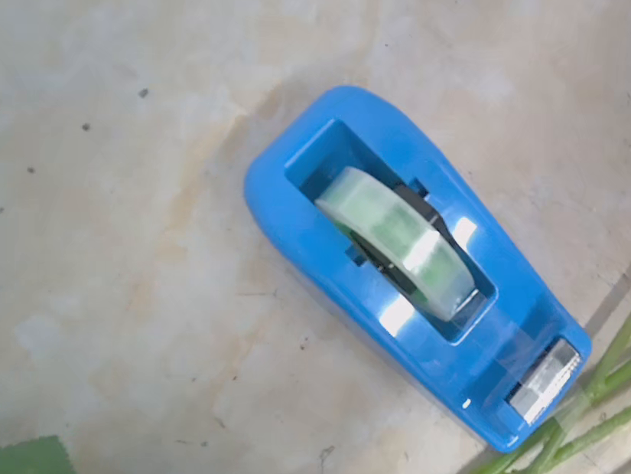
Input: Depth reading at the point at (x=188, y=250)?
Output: about 0.205 metres
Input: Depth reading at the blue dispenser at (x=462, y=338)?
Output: about 0.146 metres
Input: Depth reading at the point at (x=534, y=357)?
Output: about 0.144 metres
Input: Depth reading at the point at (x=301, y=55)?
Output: about 0.215 metres
